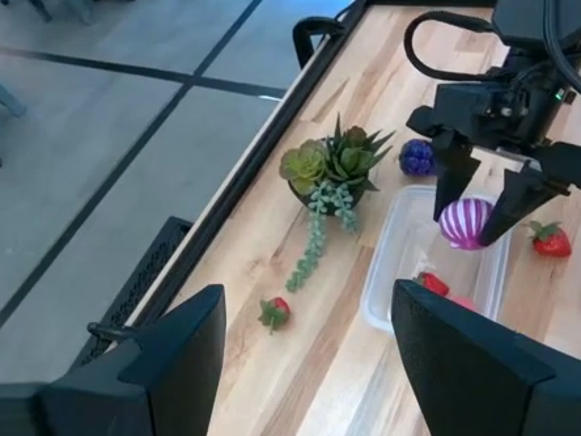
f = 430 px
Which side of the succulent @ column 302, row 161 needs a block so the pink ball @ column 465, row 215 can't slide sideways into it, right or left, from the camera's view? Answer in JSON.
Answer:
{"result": "right"}
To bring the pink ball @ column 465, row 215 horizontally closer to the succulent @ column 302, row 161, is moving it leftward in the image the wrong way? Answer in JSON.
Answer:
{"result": "no"}
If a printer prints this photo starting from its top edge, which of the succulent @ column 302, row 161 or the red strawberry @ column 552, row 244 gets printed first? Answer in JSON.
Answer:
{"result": "the succulent"}
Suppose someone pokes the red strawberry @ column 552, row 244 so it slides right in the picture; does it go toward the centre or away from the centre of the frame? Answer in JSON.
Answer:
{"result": "away from the centre"}
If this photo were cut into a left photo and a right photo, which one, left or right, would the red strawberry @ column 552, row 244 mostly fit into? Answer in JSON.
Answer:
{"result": "right"}
